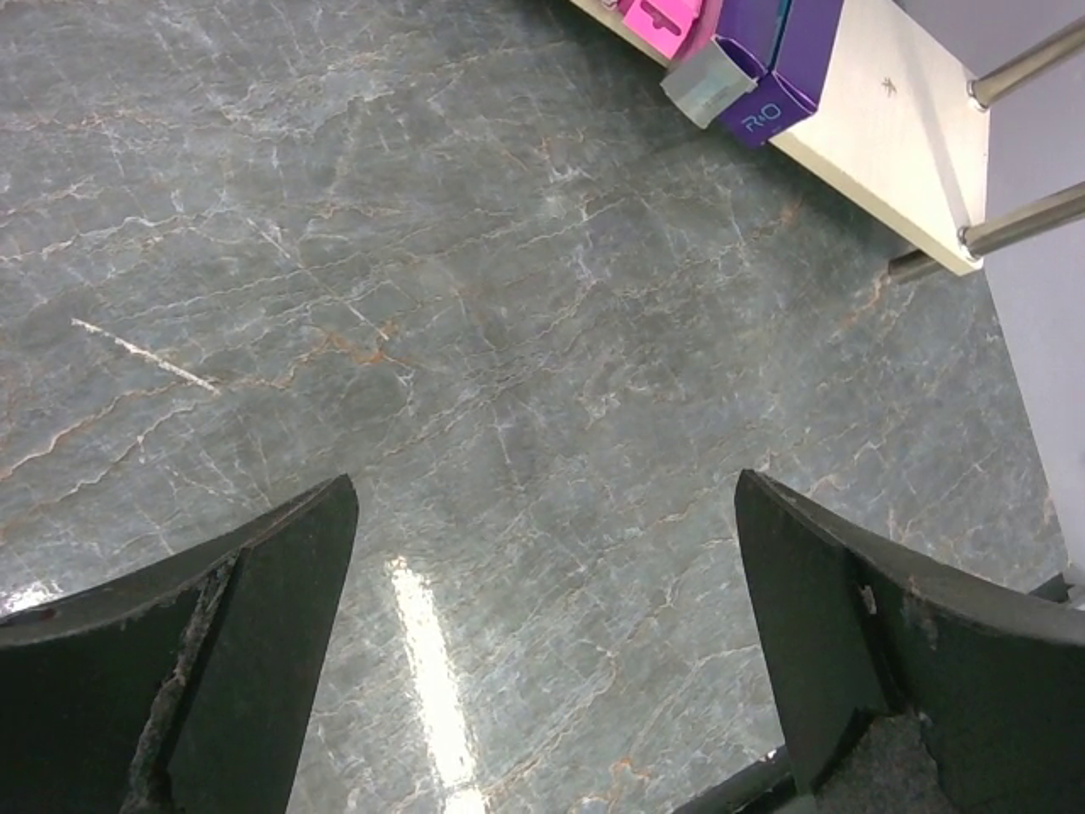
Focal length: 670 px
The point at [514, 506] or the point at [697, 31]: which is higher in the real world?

point at [697, 31]

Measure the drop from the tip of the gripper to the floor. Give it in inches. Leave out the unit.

8.5

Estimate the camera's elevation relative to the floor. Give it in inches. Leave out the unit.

13.8

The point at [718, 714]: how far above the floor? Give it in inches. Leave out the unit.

0.0

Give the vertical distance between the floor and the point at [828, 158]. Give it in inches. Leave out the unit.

2.5

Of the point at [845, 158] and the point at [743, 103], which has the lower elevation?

point at [845, 158]

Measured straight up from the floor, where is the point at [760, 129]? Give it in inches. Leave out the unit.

3.2

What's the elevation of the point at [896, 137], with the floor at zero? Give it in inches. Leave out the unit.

2.5

